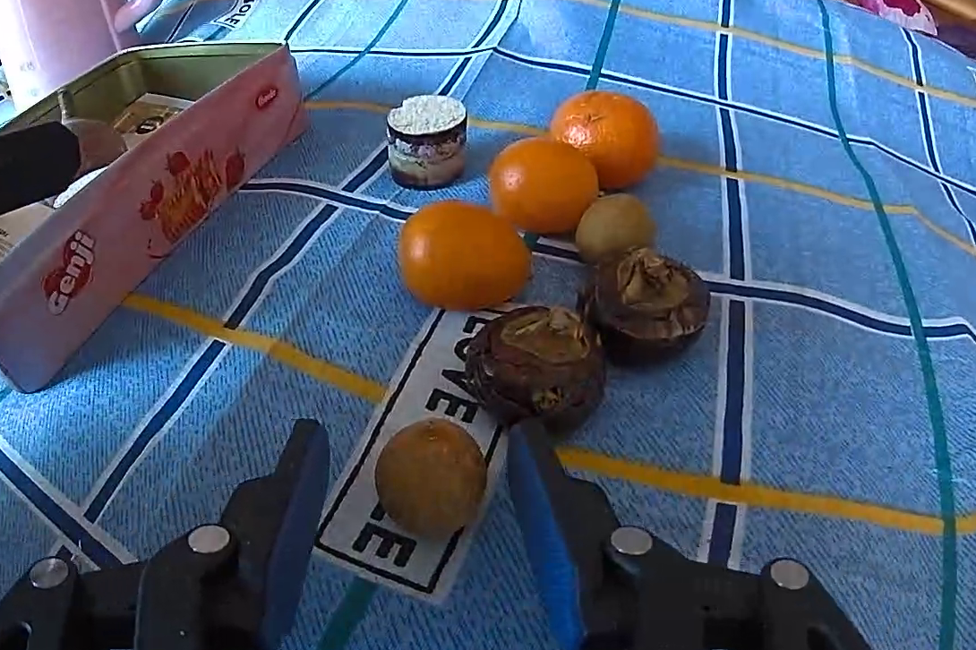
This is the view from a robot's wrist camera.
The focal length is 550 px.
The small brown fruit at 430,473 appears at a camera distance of 11 cm.
